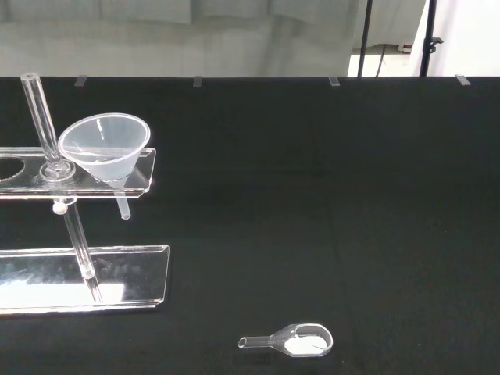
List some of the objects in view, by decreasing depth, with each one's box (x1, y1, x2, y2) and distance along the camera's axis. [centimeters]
black tripod stand: [358, 0, 443, 77], 121.5 cm
clear glass scoop: [238, 323, 333, 357], 55.0 cm
clear plastic funnel: [58, 113, 150, 219], 51.7 cm
clear acrylic funnel stand: [0, 73, 170, 314], 50.6 cm

